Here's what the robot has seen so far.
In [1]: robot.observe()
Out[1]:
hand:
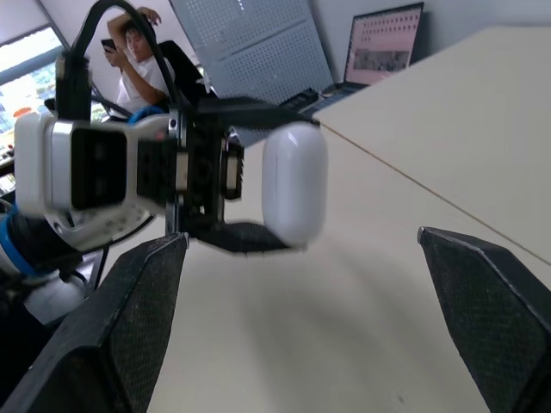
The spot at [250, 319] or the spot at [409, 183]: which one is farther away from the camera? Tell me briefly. Looks like the spot at [409, 183].
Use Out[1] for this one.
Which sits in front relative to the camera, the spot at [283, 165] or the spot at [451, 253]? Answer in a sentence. Pretty sure it's the spot at [451, 253].
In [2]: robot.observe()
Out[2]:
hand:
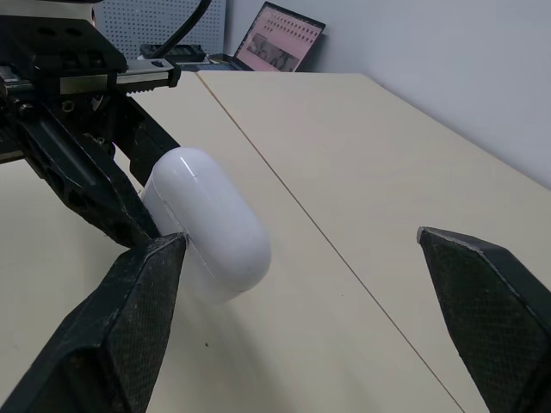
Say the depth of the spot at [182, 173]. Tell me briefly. Estimated at 10.6 cm.
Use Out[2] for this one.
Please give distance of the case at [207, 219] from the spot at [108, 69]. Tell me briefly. ~7.9 cm
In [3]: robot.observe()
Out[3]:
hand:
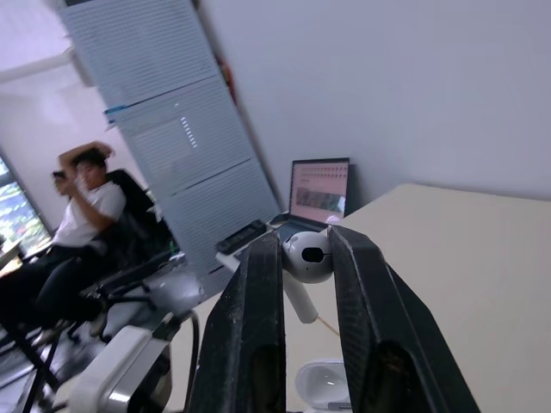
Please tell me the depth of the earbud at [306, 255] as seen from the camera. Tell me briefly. Roughly 9.9 cm from the viewpoint.
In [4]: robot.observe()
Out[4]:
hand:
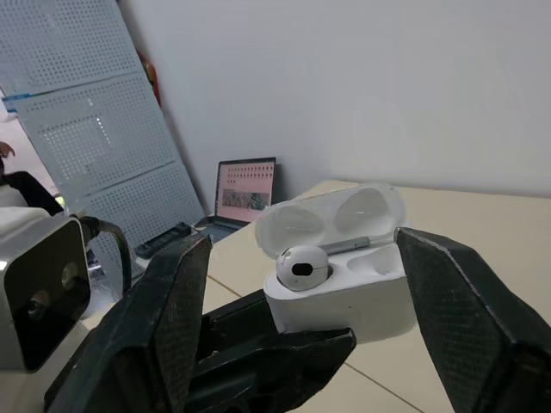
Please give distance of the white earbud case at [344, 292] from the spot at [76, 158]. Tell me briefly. Somewhere around 123.3 cm.
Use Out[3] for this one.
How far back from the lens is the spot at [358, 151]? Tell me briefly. Depth: 88.0 cm.
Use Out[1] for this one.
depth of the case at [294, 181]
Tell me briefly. 13.5 cm, roughly.
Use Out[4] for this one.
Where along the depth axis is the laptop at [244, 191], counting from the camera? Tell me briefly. Somewhere near 97.5 cm.
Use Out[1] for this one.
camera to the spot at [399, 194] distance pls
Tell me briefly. About 36.7 cm.
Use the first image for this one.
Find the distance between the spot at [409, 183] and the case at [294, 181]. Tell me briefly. Approximately 27.9 cm.
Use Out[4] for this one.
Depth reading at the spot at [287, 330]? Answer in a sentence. It's roughly 11.0 cm from the lens.
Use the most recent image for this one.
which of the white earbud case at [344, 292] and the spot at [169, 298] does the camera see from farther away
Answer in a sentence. The white earbud case at [344, 292] is more distant.
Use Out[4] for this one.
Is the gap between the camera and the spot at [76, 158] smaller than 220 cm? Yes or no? yes
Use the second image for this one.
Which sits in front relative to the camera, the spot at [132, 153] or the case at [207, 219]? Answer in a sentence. It looks like the case at [207, 219] is nearer.
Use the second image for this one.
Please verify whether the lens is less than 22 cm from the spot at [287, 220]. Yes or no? no
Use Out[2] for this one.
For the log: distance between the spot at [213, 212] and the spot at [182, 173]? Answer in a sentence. It's about 1.7 cm.
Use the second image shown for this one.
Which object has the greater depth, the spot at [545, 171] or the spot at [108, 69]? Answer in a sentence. The spot at [545, 171] is the farther one.
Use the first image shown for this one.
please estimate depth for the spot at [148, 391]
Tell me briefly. About 7.0 cm.
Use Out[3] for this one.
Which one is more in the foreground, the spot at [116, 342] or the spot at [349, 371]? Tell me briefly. The spot at [349, 371], it seems.
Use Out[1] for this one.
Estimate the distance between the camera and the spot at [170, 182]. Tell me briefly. Somewhere near 17.9 cm.
